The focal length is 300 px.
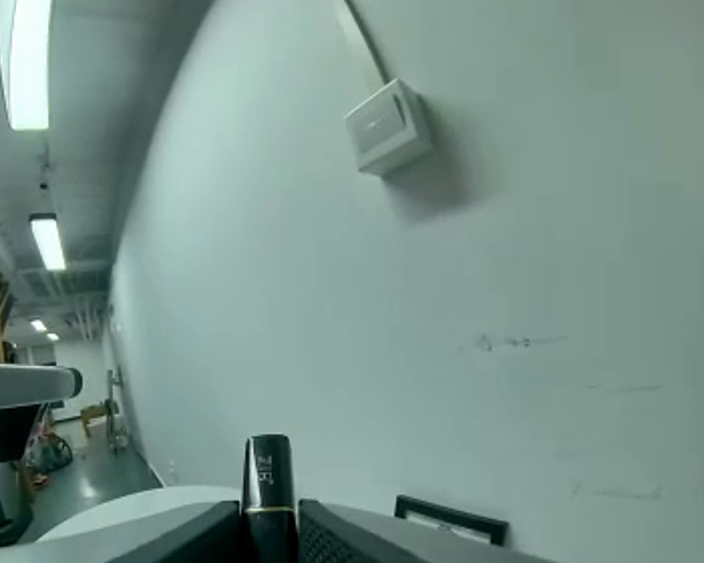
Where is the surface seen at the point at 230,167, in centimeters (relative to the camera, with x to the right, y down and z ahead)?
(-28.1, -29.0, 71.1)

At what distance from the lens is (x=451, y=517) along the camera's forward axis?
1.030 feet

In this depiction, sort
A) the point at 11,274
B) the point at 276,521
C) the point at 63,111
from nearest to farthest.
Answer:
the point at 276,521, the point at 63,111, the point at 11,274

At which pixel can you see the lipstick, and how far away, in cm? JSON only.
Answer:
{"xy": [268, 481], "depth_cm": 9.7}

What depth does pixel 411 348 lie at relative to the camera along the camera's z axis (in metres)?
0.391

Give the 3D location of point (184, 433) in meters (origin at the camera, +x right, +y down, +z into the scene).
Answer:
(-0.752, 0.684, 1.125)

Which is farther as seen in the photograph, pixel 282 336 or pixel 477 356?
pixel 282 336

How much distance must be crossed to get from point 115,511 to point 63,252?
2756mm

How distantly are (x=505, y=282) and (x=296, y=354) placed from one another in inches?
14.69

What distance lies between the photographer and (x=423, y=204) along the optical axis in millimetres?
384

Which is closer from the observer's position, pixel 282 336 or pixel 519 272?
pixel 519 272

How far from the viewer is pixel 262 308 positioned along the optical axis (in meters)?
0.631

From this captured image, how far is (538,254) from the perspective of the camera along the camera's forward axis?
11.72 inches

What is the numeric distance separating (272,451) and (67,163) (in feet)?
8.272

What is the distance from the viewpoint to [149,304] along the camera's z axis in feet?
4.652

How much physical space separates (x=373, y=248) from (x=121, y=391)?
4.028 meters

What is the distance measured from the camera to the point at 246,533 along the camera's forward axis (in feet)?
0.259

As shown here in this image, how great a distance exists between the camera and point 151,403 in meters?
1.620
